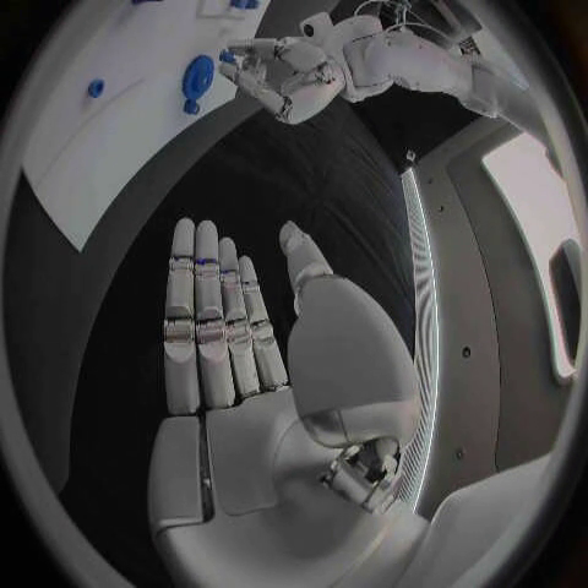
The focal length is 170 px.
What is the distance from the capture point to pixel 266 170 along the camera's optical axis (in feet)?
2.82

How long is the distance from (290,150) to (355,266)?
0.81 meters

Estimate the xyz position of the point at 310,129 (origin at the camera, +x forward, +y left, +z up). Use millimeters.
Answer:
(1172, -192, 1161)

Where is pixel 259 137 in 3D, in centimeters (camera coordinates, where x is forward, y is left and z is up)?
(87.4, 19.2, 80.6)

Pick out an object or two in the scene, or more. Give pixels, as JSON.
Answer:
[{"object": "board", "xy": [110, 152]}, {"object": "gear", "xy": [199, 76]}]

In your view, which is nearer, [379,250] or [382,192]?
[379,250]

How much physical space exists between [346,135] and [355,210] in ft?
3.16

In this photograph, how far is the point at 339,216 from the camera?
3.648ft

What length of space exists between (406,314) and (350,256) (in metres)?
0.84

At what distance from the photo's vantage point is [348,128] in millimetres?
1615

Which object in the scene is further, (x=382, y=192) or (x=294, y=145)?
(x=382, y=192)

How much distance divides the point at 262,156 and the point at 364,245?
2.961 ft

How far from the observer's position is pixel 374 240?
1291 millimetres

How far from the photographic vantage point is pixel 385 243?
139.5cm

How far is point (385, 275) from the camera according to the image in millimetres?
1283

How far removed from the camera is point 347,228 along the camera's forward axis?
1128 millimetres

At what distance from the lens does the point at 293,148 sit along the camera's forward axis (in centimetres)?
100.9
